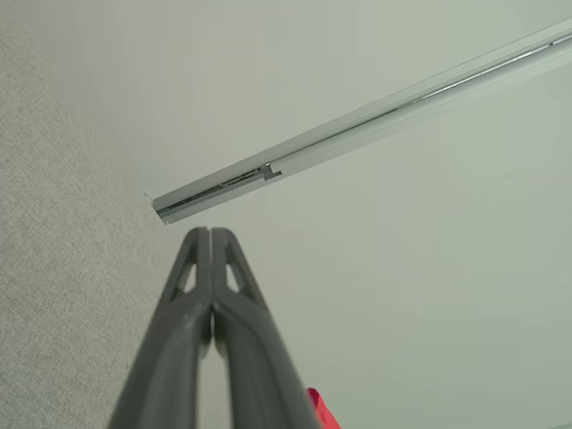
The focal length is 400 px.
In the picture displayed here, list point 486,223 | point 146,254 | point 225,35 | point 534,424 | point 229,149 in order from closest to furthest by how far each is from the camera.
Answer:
point 146,254
point 225,35
point 229,149
point 486,223
point 534,424

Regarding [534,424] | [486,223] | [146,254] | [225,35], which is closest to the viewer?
[146,254]

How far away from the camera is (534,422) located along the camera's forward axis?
4.153 ft

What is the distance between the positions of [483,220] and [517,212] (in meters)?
0.067

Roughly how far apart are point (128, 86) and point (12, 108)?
1.480 feet

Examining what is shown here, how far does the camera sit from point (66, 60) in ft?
2.063

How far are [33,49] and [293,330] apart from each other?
0.825 metres

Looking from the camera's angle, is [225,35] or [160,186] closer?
[225,35]

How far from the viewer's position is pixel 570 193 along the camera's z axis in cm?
89.0

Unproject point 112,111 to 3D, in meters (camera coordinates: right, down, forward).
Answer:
(-0.316, -0.189, 0.689)

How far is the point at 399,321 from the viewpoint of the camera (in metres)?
1.015

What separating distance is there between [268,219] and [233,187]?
0.328 feet

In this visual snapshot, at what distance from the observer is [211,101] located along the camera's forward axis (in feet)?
2.327

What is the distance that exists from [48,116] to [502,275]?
38.64 inches

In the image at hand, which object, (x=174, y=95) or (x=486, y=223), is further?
(x=486, y=223)

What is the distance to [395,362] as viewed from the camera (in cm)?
107.9

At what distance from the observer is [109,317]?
0.270m

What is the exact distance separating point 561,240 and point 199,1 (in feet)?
2.915

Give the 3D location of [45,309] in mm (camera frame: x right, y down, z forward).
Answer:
(-140, 56, 213)

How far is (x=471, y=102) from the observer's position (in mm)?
771

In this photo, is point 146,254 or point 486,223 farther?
point 486,223

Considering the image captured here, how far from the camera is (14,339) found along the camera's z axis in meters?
0.185

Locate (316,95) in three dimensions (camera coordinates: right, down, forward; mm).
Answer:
(53, -214, 733)
